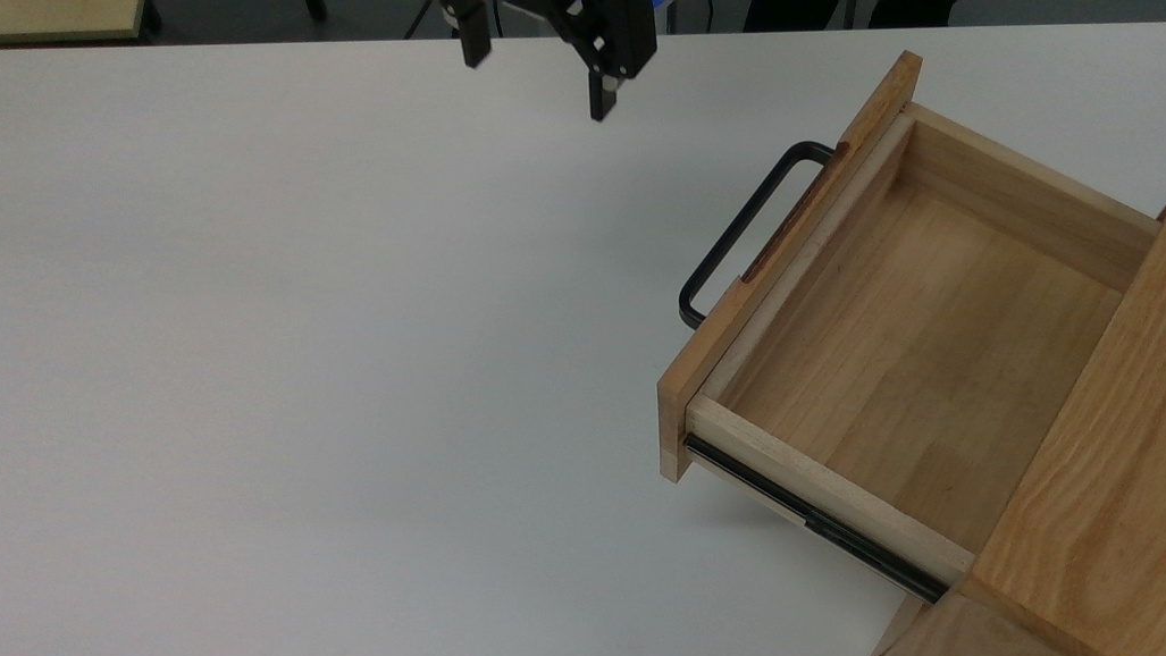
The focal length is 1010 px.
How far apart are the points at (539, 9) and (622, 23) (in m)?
0.057
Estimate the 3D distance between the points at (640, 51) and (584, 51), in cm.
3.3
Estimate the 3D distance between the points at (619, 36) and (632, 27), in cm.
0.9
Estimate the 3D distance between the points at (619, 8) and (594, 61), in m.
0.046
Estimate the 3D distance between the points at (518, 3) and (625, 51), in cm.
7.2
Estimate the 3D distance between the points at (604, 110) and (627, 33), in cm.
7.1
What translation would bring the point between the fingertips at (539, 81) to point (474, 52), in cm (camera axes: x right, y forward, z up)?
-4.1, -0.3, 1.7
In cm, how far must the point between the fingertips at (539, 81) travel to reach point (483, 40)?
4.5
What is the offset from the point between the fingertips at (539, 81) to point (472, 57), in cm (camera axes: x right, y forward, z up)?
-4.2, -0.1, 1.5
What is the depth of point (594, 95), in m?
0.612
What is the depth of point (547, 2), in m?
0.563
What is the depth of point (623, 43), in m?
0.566
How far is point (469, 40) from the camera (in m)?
0.630
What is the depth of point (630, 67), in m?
0.578
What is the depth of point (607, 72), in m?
0.597
